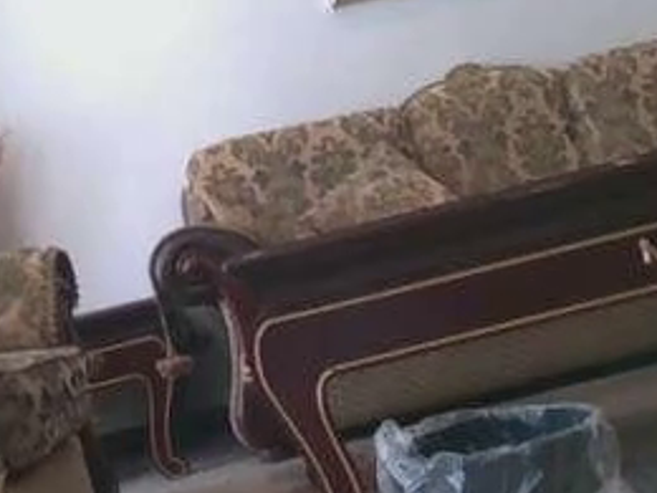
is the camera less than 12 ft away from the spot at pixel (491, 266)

Yes.

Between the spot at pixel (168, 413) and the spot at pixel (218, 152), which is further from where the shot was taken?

The spot at pixel (218, 152).

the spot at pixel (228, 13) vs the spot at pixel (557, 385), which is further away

The spot at pixel (228, 13).

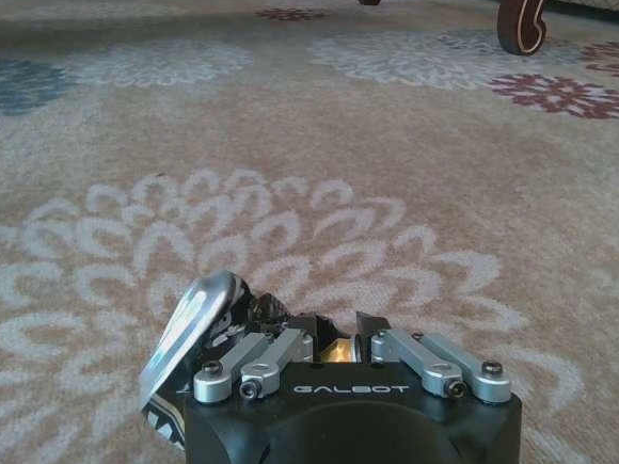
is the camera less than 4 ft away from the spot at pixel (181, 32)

Yes.

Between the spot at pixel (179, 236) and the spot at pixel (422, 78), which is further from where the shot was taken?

The spot at pixel (422, 78).

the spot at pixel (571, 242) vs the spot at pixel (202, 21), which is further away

The spot at pixel (202, 21).

